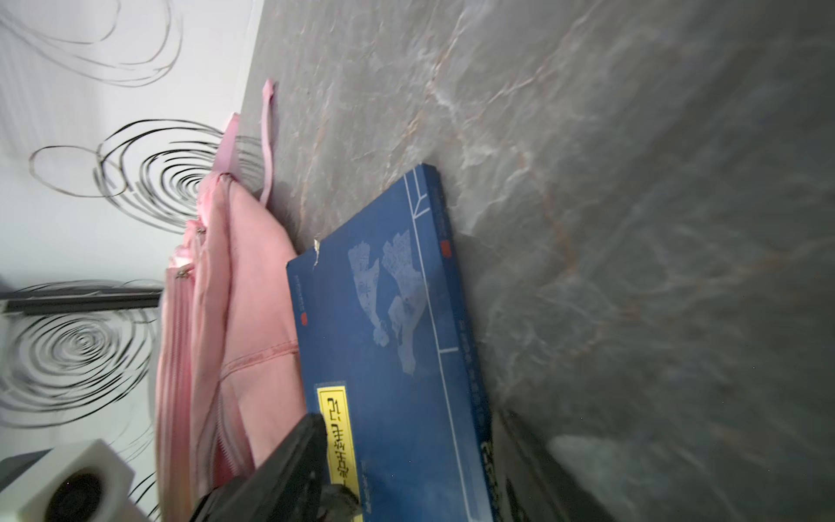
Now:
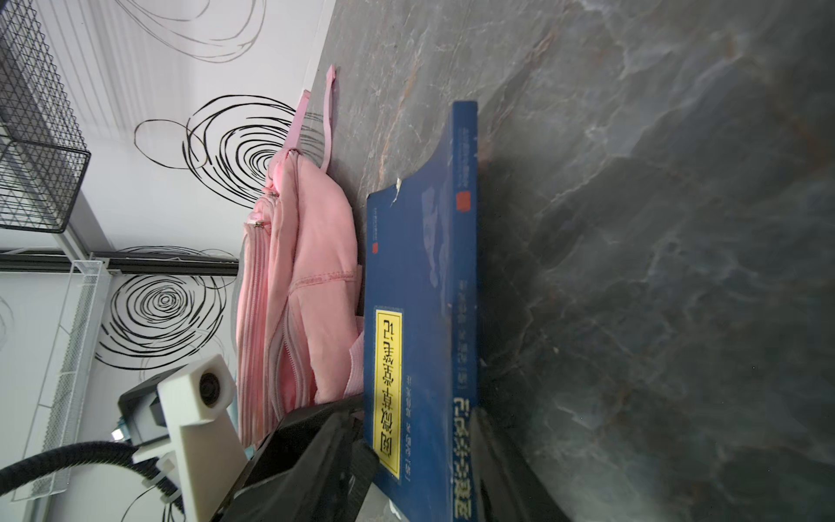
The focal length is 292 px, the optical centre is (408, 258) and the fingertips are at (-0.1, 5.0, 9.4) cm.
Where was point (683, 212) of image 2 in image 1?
[503, 287]
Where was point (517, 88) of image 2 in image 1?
[398, 159]
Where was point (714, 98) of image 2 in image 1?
[515, 198]
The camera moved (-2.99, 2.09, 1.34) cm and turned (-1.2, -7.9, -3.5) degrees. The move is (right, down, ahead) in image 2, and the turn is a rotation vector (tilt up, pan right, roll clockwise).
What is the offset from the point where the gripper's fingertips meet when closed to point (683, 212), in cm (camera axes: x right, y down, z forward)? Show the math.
Match in image 1: (503, 287)
Lens distortion: small
Without the rotation = (503, 287) rotated by (1.2, 7.9, 3.5) degrees = (548, 290)
Parallax in x = 548 − 683 = -135 px
Pixels from centre = 548 − 408 = 140 px
Depth = (focal length × move right − pixels from centre × move ahead) ÷ parallax = (292 × (-2.99) − 140 × 1.34) ÷ (-135) = (-873.08 − 187.6) ÷ (-135) = -1060.68 ÷ (-135) = 7.9 cm
Right of the camera = (x − centre x) × depth ÷ focal length = (683 − 408) × 7.9 ÷ 292 = 7.4 cm
Down from the camera = (y − centre y) × depth ÷ focal length = (212 − 258) × 7.9 ÷ 292 = -1.2 cm
From the fingertips = (right, down, depth) − fingertips = (7.4, -1.2, 7.9) − (-0.1, 5.0, 9.4) = (7.5, -6.2, -1.5) cm
Between the fingers? no
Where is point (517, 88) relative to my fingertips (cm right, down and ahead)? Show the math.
Match in image 1: (398, 159)
Lens distortion: small
Without the rotation = (398, 159) rotated by (1.2, 7.9, 3.5) degrees = (445, 152)
Parallax in x = 445 − 517 = -72 px
Pixels from centre = 445 − 408 = 37 px
Depth = (focal length × move right − pixels from centre × move ahead) ÷ parallax = (292 × (-2.99) − 37 × 1.34) ÷ (-72) = (-873.08 − 49.58) ÷ (-72) = -922.66 ÷ (-72) = 12.8 cm
Right of the camera ≈ 4.8 cm
Down from the camera ≈ -7.0 cm
From the fingertips = (right, down, depth) − fingertips = (4.8, -7.0, 12.8) − (-0.1, 5.0, 9.4) = (4.9, -12.0, 3.4) cm
Between the fingers? no
